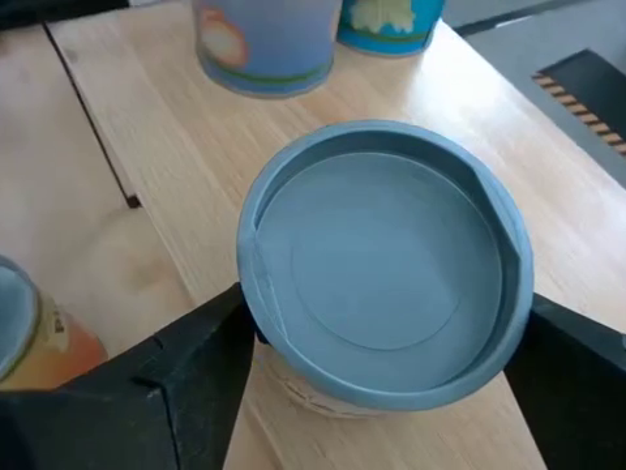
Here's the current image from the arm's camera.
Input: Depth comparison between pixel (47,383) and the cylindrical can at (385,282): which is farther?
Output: Pixel (47,383) sits farther back.
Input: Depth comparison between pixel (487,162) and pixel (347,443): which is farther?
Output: Pixel (487,162) sits farther back.
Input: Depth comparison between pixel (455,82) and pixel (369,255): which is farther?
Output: Pixel (455,82) sits farther back.
